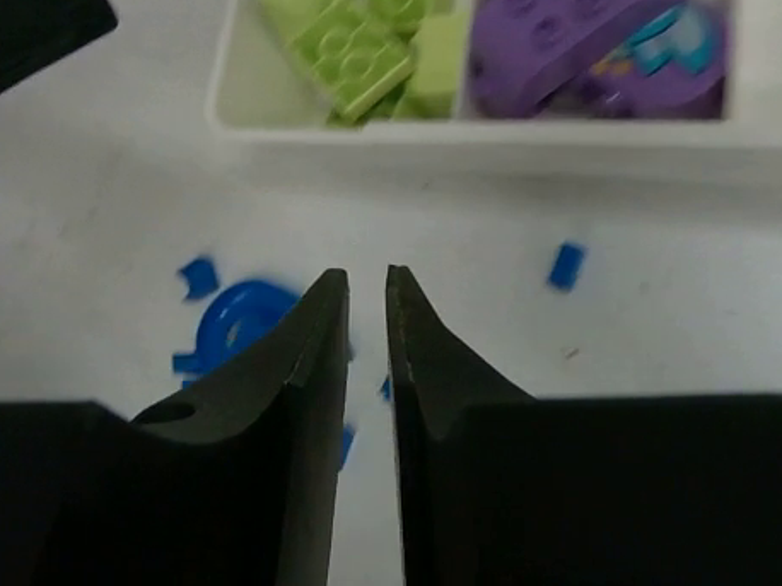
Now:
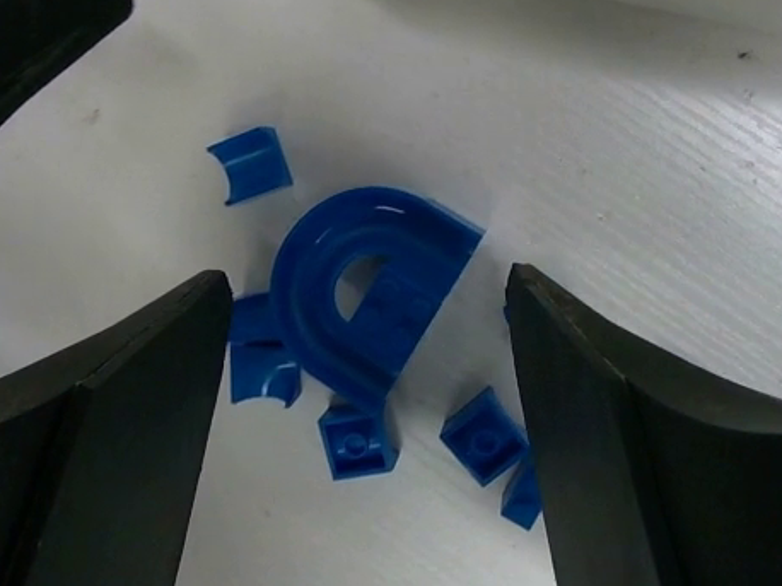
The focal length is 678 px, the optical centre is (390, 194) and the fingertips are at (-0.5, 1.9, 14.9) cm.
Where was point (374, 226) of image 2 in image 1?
[248, 301]
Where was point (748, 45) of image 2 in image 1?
[425, 179]
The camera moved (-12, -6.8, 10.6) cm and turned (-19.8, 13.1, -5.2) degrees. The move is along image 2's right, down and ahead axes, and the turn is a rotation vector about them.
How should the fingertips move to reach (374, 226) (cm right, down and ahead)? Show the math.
Same point in image 1: (248, 301)
Lens distortion: small
With the camera's turn undone = (248, 301) rotated by (19.8, -13.1, 5.2) degrees = (72, 40)
Parallax in x = 72 - 374 = -302 px
Pixels from centre = 72 - 390 = -318 px
Depth = (focal length * move right - pixels from centre * move ahead) / parallax = (678 * (-12) - (-318) * 10.6) / (-302) = (-8136 - (-3370.8)) / (-302) = -4765.2 / (-302) = 15.8 cm
Right of the camera = (x - centre x) * depth / focal length = (374 - 390) * 15.8 / 678 = -0.4 cm
Down from the camera = (y - centre y) * depth / focal length = (226 - 194) * 15.8 / 678 = 0.7 cm
From the fingertips = (right, down, depth) - fingertips = (-0.4, 0.7, 15.8) - (-0.5, 1.9, 14.9) = (0.1, -1.2, 0.9) cm
Between the fingers? maybe
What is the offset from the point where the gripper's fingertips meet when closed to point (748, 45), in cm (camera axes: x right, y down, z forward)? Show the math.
Same point in image 1: (425, 179)
Lens distortion: small
With the camera's turn undone = (425, 179) rotated by (19.8, -13.1, 5.2) degrees = (277, -74)
Parallax in x = 277 - 748 = -471 px
Pixels from centre = 277 - 390 = -113 px
Depth = (focal length * move right - pixels from centre * move ahead) / parallax = (678 * (-12) - (-113) * 10.6) / (-471) = (-8136 - (-1197.8)) / (-471) = -6938.2 / (-471) = 14.7 cm
Right of the camera ≈ 7.9 cm
Down from the camera ≈ -3.3 cm
From the fingertips = (right, down, depth) - fingertips = (7.9, -3.3, 14.7) - (-0.5, 1.9, 14.9) = (8.4, -5.2, -0.2) cm
Between the fingers? no
